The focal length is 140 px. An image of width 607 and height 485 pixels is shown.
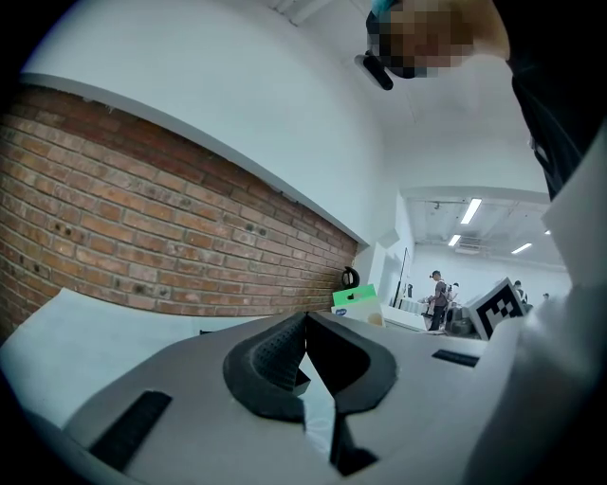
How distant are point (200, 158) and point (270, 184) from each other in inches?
13.29

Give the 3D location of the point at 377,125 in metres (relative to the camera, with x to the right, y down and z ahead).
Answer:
(0.914, -1.483, 1.393)

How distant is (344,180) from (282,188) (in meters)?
0.486

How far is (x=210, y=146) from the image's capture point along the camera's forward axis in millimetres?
402

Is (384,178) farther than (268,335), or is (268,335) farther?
(384,178)

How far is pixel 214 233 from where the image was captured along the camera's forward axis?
0.522 metres

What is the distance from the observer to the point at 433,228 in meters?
3.882

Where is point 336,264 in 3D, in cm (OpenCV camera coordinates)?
(26.5, 18.7, 117.4)

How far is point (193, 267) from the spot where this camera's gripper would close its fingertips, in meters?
0.570

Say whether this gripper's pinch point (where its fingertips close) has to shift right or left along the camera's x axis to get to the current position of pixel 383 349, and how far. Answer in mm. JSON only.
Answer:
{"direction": "right", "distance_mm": 31}

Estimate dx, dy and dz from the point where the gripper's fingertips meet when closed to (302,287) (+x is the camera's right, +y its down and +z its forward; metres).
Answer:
(-0.024, 0.241, 0.798)

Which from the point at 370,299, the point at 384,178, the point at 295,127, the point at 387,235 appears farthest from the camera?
the point at 384,178

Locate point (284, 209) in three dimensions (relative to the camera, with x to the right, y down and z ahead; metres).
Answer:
(-0.110, -0.176, 0.752)

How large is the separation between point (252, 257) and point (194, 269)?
0.844 ft

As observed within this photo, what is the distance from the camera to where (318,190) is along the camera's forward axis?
2.393 feet

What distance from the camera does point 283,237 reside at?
0.768 metres

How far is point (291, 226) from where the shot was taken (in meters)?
0.801

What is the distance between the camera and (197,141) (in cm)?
37.5

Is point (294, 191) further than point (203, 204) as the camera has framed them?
Yes

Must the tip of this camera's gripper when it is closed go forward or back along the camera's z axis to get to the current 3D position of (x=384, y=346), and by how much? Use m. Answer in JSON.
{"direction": "back", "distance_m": 0.051}

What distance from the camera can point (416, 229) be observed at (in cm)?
436.6

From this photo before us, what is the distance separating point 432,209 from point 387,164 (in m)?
2.843

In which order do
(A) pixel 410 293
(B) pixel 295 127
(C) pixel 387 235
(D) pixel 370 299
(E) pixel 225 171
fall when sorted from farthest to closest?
(A) pixel 410 293 → (C) pixel 387 235 → (B) pixel 295 127 → (E) pixel 225 171 → (D) pixel 370 299

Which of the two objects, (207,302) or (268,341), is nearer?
(268,341)

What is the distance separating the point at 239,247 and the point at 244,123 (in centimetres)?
50.4

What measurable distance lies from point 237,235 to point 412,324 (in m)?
1.620

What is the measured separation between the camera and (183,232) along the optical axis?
0.437 metres
